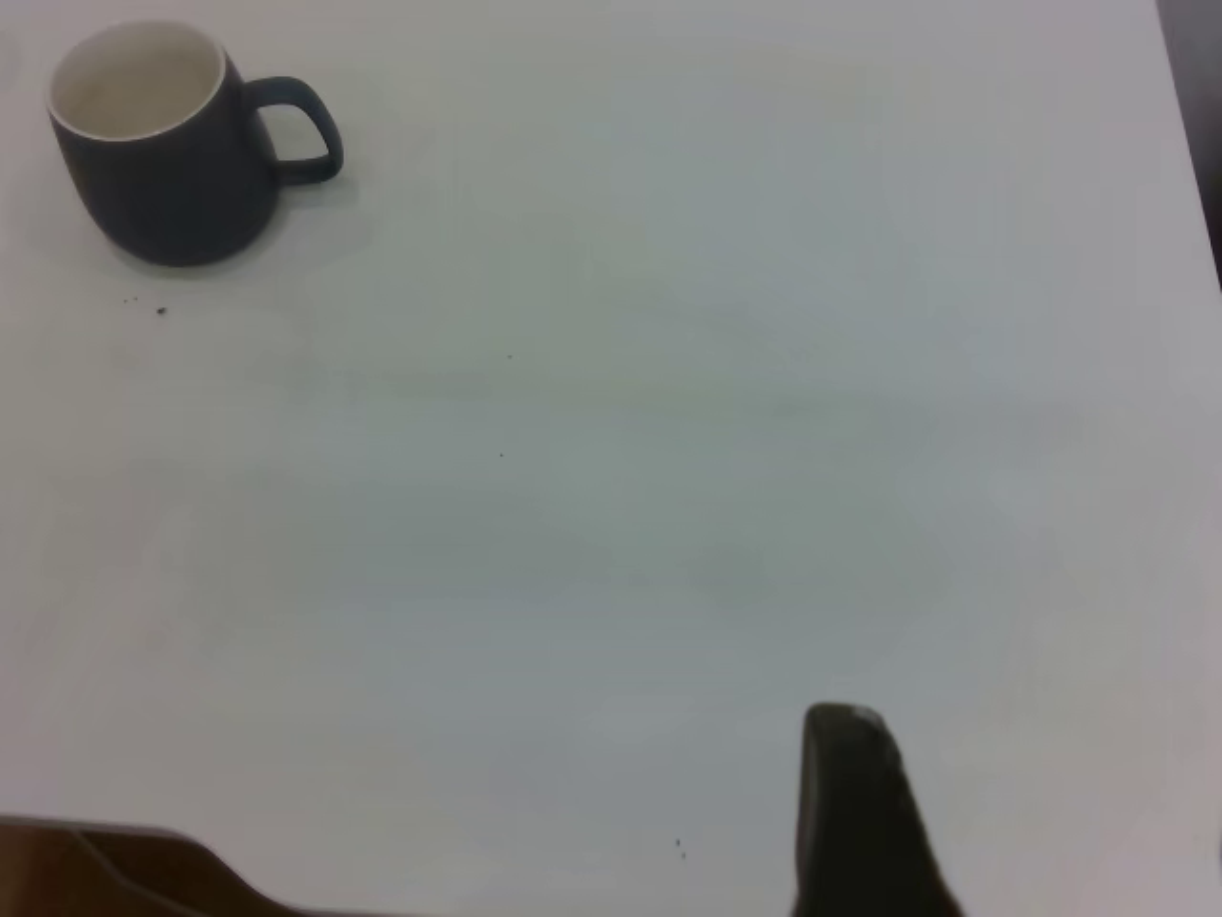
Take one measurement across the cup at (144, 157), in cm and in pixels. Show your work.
Real span ~ 9.6 cm
Edge pixels: (86, 204), (243, 80)
Span in pixels = sqrt((243 - 86)**2 + (204 - 80)**2) = 200 px
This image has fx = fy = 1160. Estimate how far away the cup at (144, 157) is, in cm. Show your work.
Distance = focal length * real span / span in pixels = 1160 * 9.6 / 200 = 55.7 cm
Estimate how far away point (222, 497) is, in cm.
51.2
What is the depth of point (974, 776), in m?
0.45
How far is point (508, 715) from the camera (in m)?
0.47
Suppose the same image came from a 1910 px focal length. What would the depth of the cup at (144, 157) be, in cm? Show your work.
Distance = focal length * real span / span in pixels = 1910 * 9.6 / 200 = 91.7 cm
